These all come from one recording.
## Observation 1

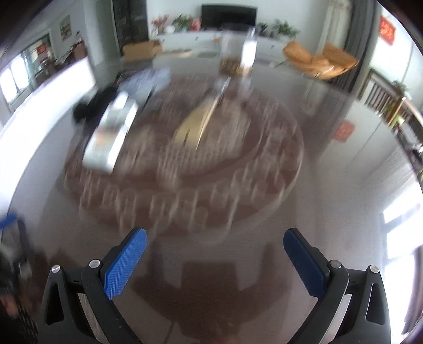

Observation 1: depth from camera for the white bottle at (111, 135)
14.7 cm
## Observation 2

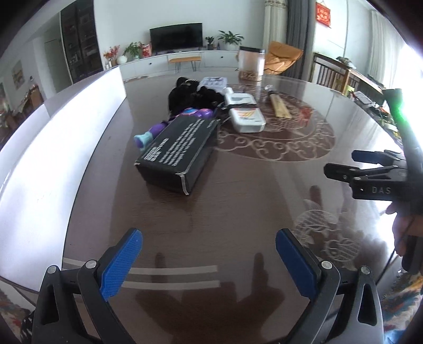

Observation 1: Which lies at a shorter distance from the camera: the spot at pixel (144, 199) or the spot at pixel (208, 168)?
the spot at pixel (144, 199)
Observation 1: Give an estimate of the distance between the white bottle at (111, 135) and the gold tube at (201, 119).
10.6 cm
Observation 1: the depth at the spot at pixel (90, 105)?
18.5 cm
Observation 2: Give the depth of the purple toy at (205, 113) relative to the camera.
23.7 cm
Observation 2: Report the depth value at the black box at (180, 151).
16.4 cm
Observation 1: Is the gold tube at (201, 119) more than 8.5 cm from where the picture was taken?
yep
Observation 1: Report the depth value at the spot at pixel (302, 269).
7.4 cm
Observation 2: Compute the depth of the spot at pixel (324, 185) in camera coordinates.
17.4 cm
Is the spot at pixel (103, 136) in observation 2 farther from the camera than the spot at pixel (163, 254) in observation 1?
yep
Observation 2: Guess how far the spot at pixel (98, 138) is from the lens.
22.4 cm
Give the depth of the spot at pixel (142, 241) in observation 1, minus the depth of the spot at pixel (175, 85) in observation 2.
-30.1 cm
